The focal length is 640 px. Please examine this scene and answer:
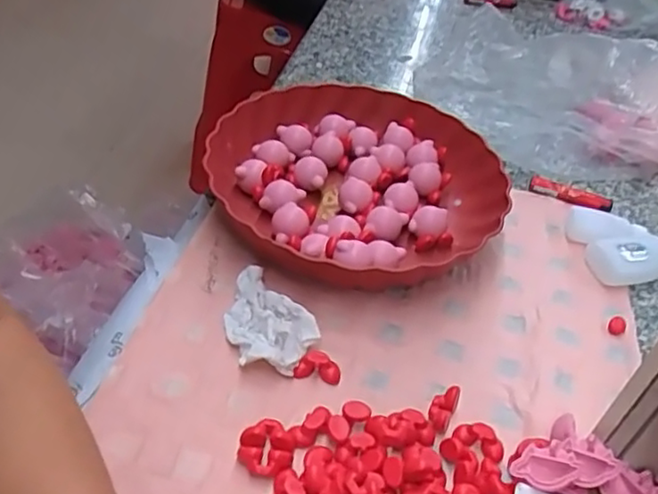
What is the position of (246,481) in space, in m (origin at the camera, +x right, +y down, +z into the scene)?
(-0.047, 0.133, 0.364)

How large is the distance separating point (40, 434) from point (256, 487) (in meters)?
0.120

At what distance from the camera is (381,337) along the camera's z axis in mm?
455

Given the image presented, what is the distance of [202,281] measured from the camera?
47.2 cm

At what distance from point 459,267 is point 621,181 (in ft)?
0.753

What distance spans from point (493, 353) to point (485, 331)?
0.020m

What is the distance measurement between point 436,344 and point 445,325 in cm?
2.0

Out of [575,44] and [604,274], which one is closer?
[604,274]

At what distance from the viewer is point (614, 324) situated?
0.481m

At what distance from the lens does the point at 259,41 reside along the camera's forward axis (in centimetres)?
147.0

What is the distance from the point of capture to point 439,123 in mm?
596

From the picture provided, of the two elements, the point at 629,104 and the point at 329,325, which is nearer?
the point at 329,325

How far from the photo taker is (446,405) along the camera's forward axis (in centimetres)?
40.7

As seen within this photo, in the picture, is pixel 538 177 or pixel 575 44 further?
pixel 575 44

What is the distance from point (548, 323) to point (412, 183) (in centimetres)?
16.4

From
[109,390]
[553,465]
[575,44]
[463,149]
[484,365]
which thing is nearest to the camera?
[553,465]

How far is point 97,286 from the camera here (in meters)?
1.134

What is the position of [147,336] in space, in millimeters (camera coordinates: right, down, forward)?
(-122, 60, 432)

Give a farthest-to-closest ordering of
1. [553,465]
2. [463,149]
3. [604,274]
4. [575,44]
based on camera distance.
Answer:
[575,44]
[463,149]
[604,274]
[553,465]

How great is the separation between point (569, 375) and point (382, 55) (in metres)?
0.480

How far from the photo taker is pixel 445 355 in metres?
0.449

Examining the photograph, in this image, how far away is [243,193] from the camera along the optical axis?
1.780ft

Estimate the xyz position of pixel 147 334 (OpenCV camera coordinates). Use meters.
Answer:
(-0.123, 0.059, 0.433)
